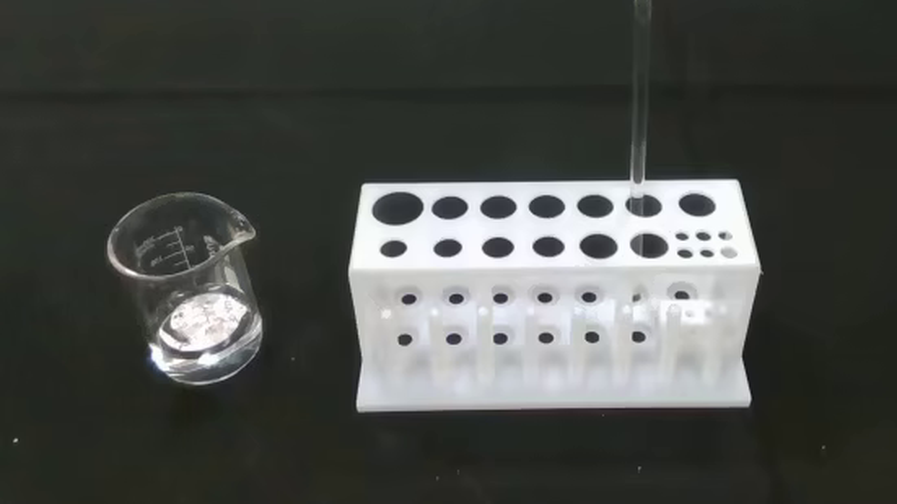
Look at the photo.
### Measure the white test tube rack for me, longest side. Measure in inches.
Approximately 9.0 inches.

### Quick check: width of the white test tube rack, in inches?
It's about 5.2 inches across.

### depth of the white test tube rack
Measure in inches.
Approximately 22.6 inches.

